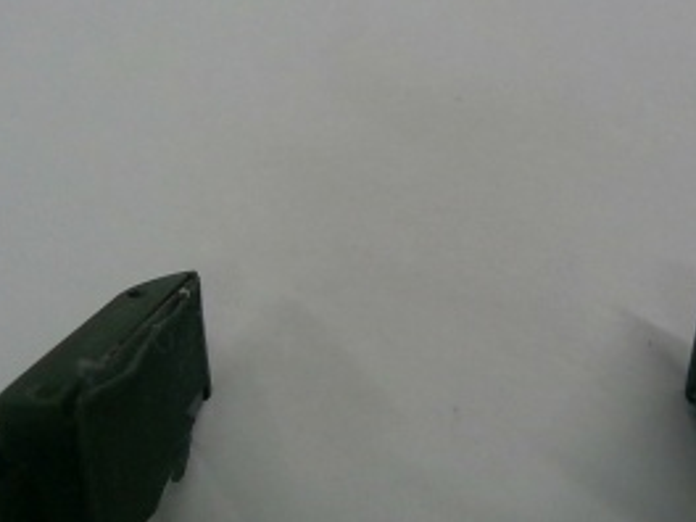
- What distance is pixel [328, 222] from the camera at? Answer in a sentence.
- The camera is separated from pixel [328, 222] by 121 millimeters.
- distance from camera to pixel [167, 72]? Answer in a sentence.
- Pixel [167, 72] has a depth from the camera of 145 millimeters.
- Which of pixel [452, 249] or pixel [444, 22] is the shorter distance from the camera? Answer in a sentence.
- Weighing pixel [452, 249] against pixel [444, 22] for camera distance, the nearer is pixel [452, 249].
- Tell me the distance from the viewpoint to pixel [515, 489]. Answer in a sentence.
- Seen from the camera, pixel [515, 489] lies at a depth of 94 millimeters.
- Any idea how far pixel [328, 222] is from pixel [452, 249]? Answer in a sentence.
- The straight-line distance between pixel [328, 222] and pixel [452, 249] is 26 millimeters.
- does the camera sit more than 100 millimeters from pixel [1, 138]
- Yes.
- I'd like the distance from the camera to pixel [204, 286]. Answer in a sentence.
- Relative to the camera, pixel [204, 286] sits at a depth of 117 millimeters.
